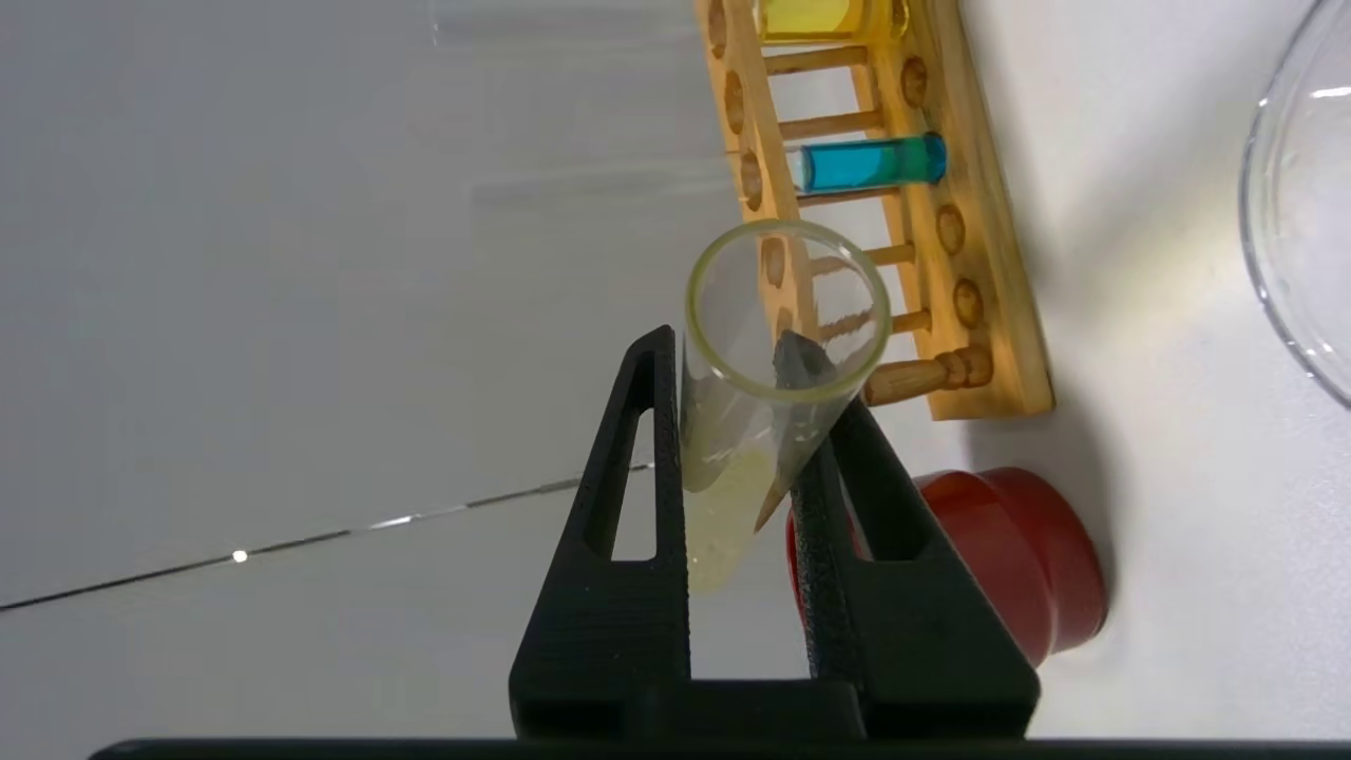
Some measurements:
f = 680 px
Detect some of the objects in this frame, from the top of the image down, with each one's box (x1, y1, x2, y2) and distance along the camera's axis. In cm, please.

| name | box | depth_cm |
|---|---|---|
| wooden test tube rack | [696, 0, 1053, 419] | 26.1 |
| test tube with blue liquid | [786, 133, 947, 195] | 24.6 |
| red container | [787, 468, 1107, 665] | 23.3 |

